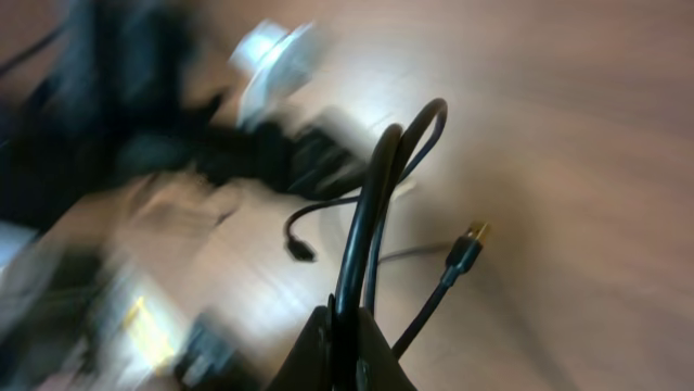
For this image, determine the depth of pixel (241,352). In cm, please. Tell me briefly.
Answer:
Roughly 57.9 centimeters.
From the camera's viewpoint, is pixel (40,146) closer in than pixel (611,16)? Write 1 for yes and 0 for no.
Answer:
1
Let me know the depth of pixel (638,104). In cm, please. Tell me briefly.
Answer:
That's 34.4 centimeters.
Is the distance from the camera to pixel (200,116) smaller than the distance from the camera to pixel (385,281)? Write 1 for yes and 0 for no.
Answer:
1
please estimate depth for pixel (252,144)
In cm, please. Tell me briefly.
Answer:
25.6 centimeters from the camera.
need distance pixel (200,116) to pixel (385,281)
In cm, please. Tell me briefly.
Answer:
The distance is about 31.5 centimeters.
